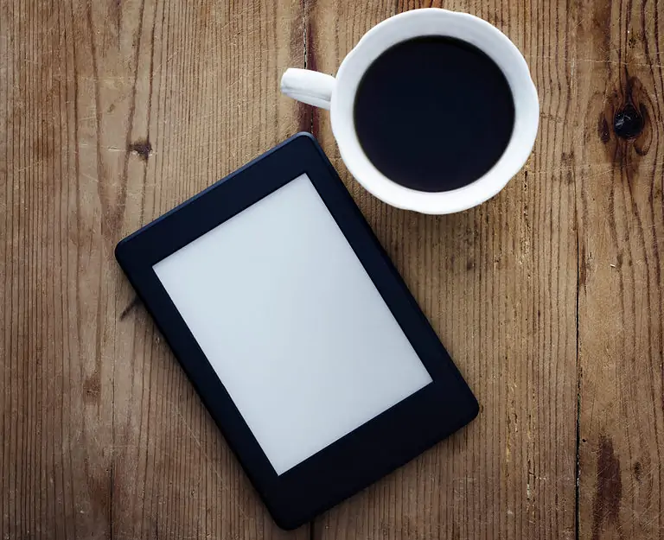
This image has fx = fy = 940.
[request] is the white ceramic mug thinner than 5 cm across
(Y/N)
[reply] N
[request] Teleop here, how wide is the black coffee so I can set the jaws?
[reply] Around 7.5 cm
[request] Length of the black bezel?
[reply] Around 17.2 cm
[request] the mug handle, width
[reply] Around 1.5 cm
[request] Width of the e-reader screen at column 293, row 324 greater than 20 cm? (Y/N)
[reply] N
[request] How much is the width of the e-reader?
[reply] Around 11.9 cm
